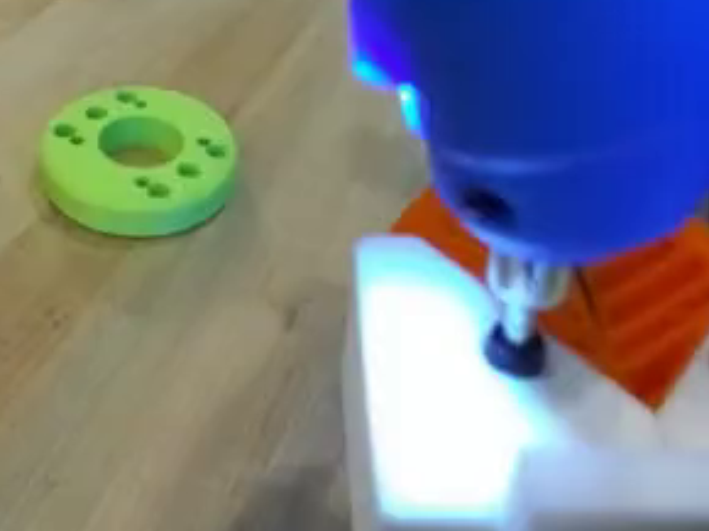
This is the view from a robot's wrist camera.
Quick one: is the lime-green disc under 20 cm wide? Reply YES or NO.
YES

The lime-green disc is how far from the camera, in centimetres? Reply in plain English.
Approximately 42.0 cm.

